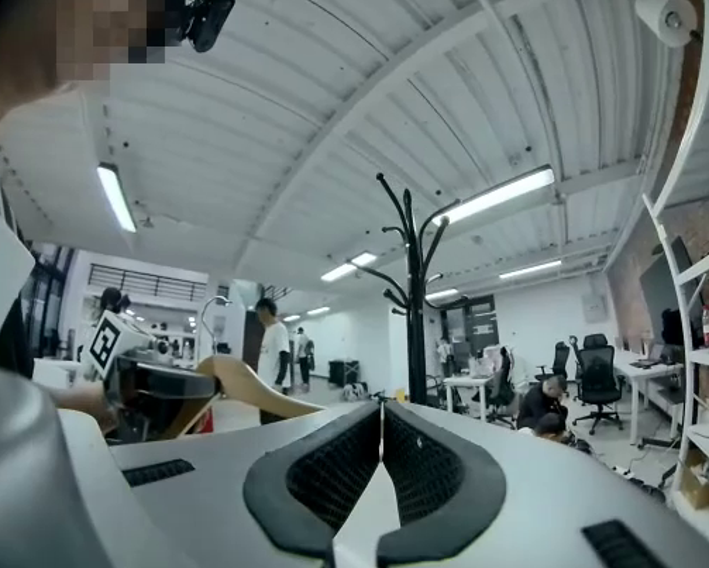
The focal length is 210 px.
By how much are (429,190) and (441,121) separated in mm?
857

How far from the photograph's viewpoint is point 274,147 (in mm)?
1707

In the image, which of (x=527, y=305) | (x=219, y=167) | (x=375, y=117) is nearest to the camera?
(x=375, y=117)

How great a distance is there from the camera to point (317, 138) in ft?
5.012

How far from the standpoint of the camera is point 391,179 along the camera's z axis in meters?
2.060

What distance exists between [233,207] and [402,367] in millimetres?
4309

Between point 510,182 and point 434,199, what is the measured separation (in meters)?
0.972

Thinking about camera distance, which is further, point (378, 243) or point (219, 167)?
point (378, 243)

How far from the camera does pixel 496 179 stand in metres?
1.859

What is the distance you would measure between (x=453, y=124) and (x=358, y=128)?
2.498 feet

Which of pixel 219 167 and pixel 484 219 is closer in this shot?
pixel 219 167

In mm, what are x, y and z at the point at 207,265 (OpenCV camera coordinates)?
(-2886, -390, 3820)

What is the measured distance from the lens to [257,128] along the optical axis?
151.2 centimetres

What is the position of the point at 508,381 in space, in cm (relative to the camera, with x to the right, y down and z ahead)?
(217.9, 138.1, 238.2)

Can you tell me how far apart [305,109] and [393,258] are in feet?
8.545

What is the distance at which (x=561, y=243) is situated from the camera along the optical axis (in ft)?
8.714

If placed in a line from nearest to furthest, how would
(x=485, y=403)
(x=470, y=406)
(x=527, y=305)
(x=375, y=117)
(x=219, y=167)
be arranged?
(x=375, y=117) < (x=219, y=167) < (x=485, y=403) < (x=470, y=406) < (x=527, y=305)

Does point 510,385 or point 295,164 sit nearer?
point 295,164

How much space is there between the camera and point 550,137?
119.2 cm

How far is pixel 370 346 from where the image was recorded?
486.6 centimetres

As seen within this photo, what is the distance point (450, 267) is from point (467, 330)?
1.768m

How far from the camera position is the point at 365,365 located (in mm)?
4877

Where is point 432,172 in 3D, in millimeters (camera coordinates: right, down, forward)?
(755, -1138, 1932)
